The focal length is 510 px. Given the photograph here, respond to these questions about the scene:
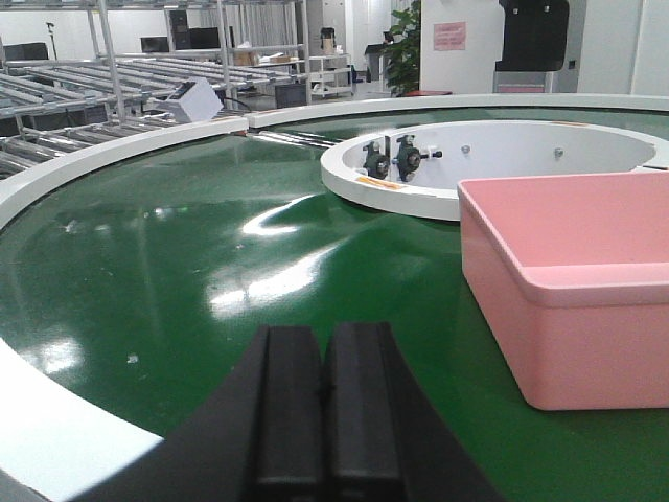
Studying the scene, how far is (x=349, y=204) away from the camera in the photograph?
0.774m

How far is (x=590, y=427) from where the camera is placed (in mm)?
327

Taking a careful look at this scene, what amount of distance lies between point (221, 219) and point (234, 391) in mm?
662

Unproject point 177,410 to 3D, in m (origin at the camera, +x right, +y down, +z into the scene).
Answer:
(-0.101, 0.127, 0.364)

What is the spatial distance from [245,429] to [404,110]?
5.204 feet

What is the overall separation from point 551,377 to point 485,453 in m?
0.064

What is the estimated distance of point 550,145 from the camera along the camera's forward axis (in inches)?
43.49

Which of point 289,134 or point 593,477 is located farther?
point 289,134

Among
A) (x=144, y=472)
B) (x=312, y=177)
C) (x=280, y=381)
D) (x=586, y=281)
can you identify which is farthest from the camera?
(x=312, y=177)

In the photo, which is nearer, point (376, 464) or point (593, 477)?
point (376, 464)

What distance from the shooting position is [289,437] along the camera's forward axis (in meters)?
0.086

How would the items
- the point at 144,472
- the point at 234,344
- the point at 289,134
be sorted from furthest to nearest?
the point at 289,134 → the point at 234,344 → the point at 144,472

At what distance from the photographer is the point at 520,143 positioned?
3.724ft

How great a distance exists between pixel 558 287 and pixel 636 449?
104 millimetres

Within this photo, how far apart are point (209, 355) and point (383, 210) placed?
0.377 metres

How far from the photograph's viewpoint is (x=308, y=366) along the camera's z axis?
0.105 metres

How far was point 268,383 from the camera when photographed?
0.099 m

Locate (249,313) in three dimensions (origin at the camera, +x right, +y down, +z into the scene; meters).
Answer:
(-0.069, 0.080, 0.486)

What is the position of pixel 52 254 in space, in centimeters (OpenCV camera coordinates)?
(-33.1, 3.3, 64.3)

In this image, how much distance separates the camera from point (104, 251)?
644 mm

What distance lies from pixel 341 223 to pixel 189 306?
0.854ft

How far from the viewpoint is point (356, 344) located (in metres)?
0.107

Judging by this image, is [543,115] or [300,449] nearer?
[300,449]
